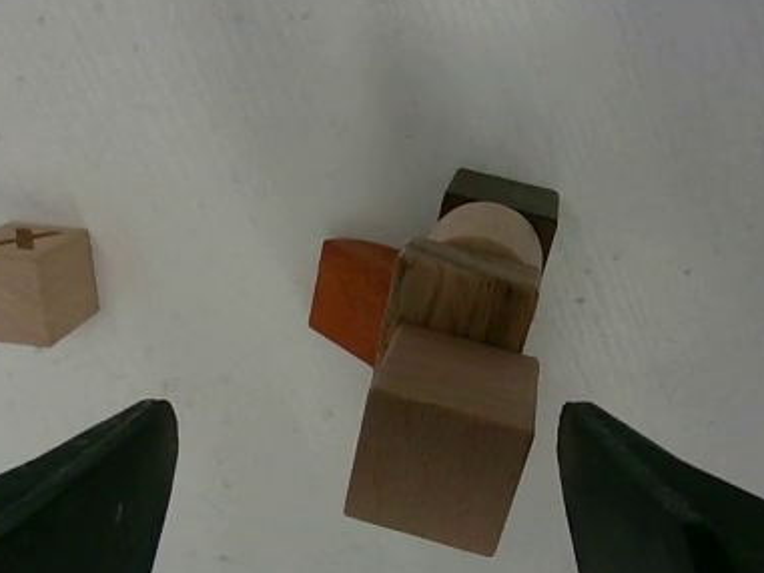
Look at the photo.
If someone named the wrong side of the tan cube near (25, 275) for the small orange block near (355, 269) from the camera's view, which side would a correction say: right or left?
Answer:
right
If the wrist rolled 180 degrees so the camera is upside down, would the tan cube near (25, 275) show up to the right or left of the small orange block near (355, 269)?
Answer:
right
